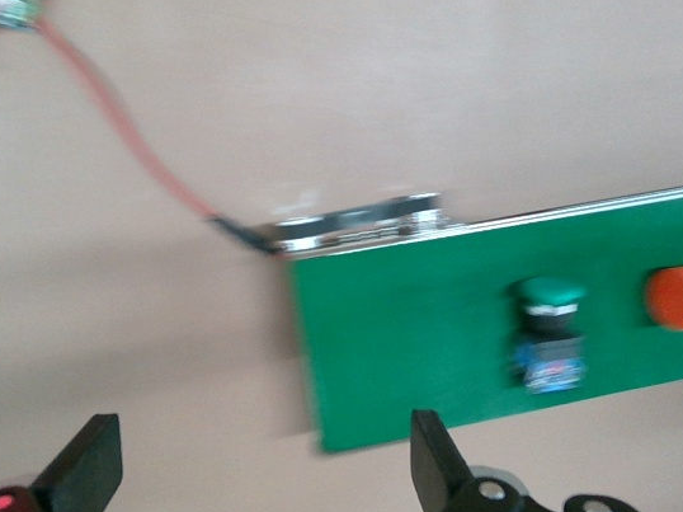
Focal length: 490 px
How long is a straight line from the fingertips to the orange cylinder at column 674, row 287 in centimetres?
34.3 centimetres.
